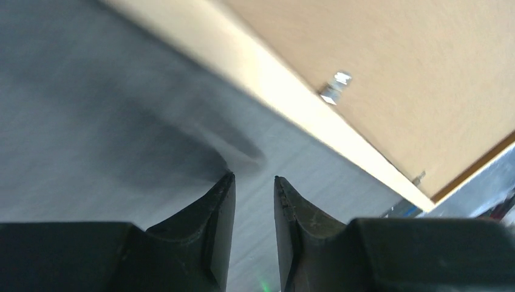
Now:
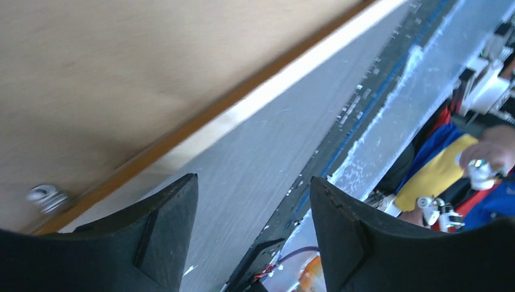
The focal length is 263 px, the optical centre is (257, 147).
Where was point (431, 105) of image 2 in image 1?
[484, 205]
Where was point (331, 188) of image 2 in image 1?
on the gripper
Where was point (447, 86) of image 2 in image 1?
[503, 192]
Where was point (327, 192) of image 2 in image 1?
on the gripper
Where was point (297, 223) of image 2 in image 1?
hidden
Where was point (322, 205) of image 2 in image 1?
on the gripper
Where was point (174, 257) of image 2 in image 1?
on the gripper
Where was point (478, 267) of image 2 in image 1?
on the gripper
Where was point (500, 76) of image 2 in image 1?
out of view
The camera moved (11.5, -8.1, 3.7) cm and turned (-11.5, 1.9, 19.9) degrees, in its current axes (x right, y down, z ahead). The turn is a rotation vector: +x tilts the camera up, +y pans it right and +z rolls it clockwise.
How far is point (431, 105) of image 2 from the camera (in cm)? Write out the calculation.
Match in image 1: (484, 205)
Lens distortion: small
With the camera's turn undone = (484, 205) rotated by (11.5, -1.9, -19.9) degrees = (468, 75)
Disparity in x = 468 - 431 = 37 px
Pixels from centre = 468 - 257 = 211 px
Depth = (focal length × move right - pixels from centre × move ahead) / disparity = (263 × 11.5 - 211 × 3.7) / 37 = (3024.5 - 780.7) / 37 = 2243.8 / 37 = 60.6 cm
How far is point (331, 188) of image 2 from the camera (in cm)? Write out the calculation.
Match in image 1: it moves with the camera, so can't triangulate
Depth by eye ≈ 11.8 cm
